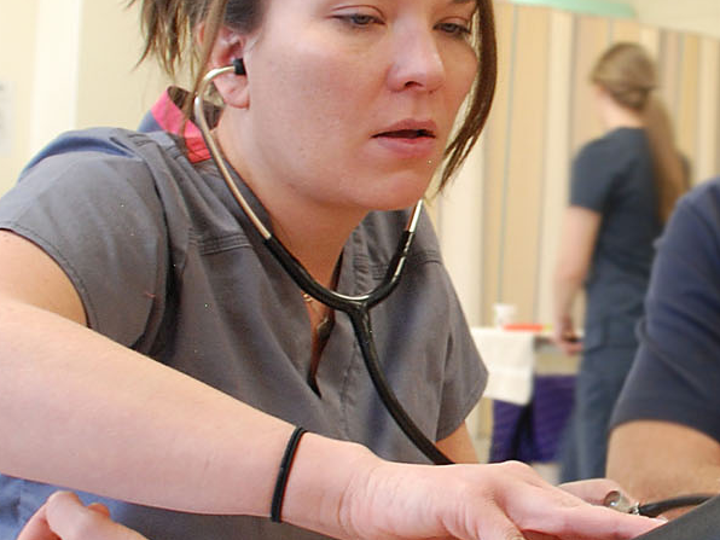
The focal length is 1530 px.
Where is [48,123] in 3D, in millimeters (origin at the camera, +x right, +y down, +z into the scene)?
(-1046, -496, 5332)

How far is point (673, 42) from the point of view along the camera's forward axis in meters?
5.91

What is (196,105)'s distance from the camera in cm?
115

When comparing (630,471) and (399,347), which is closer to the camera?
(399,347)

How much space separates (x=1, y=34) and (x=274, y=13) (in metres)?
4.58

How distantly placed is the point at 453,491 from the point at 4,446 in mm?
260

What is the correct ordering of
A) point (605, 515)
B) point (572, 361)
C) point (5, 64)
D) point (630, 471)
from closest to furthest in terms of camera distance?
point (605, 515) → point (630, 471) → point (572, 361) → point (5, 64)

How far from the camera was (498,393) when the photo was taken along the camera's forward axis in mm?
3703

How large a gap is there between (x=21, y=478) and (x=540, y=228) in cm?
445

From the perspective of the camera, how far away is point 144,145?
3.54ft

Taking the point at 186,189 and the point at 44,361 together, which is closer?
the point at 44,361

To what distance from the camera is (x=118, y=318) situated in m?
0.99

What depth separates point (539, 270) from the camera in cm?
535

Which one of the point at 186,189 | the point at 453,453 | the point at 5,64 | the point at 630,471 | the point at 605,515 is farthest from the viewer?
the point at 5,64

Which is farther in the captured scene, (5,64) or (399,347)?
(5,64)

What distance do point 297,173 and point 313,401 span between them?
0.53 feet

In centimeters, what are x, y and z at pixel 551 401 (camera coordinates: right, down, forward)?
(48, 33, 377)

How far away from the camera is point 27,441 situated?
2.86 feet

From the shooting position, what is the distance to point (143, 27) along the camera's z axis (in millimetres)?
1230

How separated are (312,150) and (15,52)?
4.62 m

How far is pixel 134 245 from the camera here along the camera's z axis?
0.99 m

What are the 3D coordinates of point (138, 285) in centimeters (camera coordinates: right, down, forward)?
(-14, 1, 100)

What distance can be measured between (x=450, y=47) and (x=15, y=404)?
43 cm
